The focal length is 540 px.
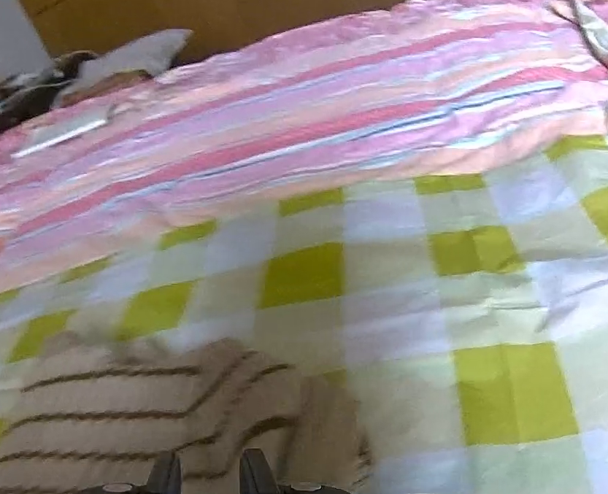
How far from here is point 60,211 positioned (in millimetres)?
663

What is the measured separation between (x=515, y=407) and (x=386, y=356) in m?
0.073

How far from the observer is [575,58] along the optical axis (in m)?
0.543

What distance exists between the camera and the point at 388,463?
22.3cm

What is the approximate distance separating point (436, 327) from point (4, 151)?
1.110 meters

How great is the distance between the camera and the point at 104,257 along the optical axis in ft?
1.596

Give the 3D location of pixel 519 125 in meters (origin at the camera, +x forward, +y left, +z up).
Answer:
(0.450, -0.192, 0.111)

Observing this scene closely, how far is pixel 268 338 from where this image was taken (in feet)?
1.002

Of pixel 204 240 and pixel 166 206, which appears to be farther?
pixel 166 206

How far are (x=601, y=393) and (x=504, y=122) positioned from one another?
305mm

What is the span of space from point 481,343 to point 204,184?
14.19 inches

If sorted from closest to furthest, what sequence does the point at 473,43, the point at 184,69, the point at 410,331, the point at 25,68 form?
the point at 410,331 → the point at 473,43 → the point at 184,69 → the point at 25,68

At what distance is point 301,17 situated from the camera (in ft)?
6.506

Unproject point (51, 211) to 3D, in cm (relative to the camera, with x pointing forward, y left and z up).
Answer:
(67.5, 33.4, 5.6)

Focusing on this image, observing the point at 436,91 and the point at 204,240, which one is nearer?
the point at 204,240

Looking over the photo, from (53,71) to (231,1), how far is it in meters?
0.787

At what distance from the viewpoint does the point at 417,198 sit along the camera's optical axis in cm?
39.8

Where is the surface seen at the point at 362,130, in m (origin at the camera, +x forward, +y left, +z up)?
(0.535, -0.060, 0.117)

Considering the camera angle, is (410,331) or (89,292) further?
(89,292)

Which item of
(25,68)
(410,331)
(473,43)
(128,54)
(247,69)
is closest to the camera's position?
(410,331)

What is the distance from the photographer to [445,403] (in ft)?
0.789

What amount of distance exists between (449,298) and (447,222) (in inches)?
3.26

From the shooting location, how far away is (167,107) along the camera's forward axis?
2.796ft
